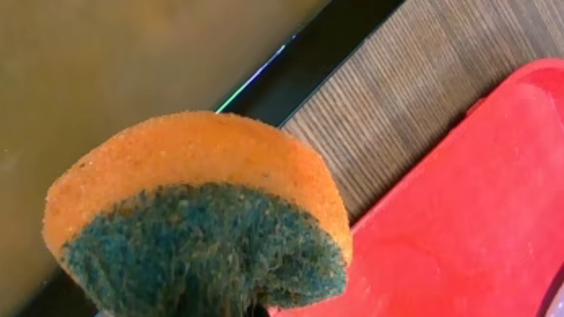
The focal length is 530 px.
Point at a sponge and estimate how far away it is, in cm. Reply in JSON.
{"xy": [197, 231], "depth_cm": 7.0}
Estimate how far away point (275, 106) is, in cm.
20.1
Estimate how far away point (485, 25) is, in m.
0.271
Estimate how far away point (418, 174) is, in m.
0.270
